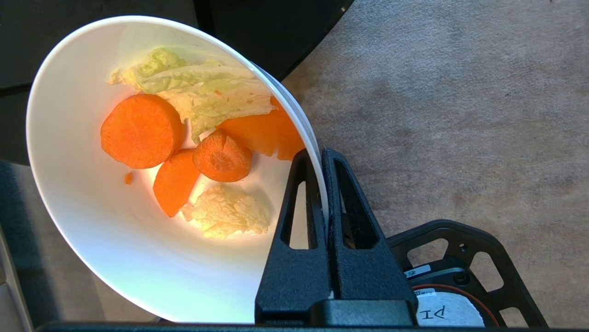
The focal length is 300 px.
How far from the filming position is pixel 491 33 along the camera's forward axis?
2.105 ft

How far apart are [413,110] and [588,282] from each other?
0.636 metres

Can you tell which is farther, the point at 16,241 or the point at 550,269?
the point at 16,241

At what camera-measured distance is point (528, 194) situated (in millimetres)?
715

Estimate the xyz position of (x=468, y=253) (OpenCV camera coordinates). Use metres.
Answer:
(0.145, 0.071, 0.244)

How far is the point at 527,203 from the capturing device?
721 mm

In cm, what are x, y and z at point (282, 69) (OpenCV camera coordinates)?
(-1.3, -10.0, 29.8)

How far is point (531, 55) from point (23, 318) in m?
1.574

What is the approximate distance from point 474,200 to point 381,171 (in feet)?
0.802

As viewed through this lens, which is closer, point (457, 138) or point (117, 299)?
point (457, 138)

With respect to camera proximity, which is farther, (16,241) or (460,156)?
(16,241)

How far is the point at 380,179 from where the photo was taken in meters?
0.769

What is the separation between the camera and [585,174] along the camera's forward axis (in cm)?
68.2

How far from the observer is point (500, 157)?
2.313ft

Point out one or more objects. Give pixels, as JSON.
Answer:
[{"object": "dish", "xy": [92, 239]}, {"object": "scraps", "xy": [193, 152]}]

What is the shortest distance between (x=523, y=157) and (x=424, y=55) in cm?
34.3

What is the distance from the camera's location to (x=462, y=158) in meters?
0.721

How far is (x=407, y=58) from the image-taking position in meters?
0.683
